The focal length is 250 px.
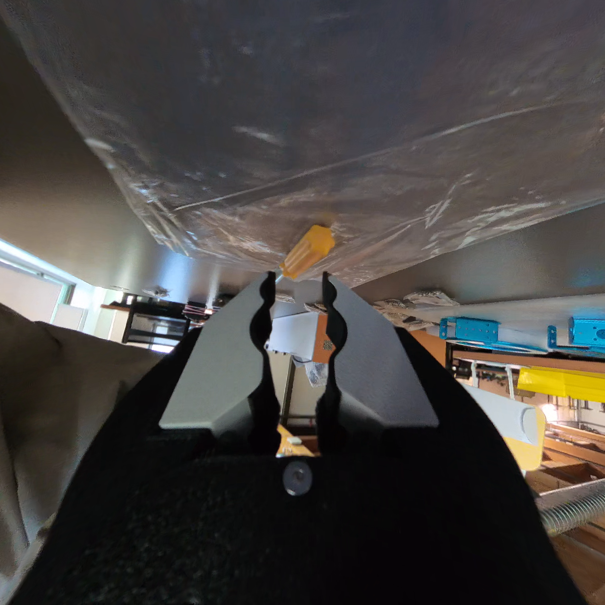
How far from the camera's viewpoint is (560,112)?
0.062 metres

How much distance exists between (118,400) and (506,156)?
362 mm

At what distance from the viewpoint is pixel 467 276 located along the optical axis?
18.0cm

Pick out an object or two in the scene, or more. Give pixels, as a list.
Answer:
- clear plastic bag [327, 131]

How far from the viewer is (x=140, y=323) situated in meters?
2.013

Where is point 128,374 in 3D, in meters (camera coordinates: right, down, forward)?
(-0.206, 0.086, 0.302)

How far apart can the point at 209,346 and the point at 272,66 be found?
80 mm

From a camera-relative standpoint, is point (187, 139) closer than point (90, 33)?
No

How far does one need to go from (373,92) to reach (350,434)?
0.092 meters

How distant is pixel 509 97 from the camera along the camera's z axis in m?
0.061

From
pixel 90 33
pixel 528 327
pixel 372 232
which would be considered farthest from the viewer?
pixel 528 327

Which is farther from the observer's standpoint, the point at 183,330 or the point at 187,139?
the point at 183,330

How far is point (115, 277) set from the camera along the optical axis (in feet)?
1.394

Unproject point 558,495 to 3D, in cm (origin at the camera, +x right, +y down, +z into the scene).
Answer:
(377.2, 284.5, 373.5)

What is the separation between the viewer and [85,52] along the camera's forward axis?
65mm

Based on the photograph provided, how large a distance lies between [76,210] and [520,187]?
0.241m

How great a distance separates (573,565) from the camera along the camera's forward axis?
3.630 meters

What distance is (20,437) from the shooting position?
20.9cm
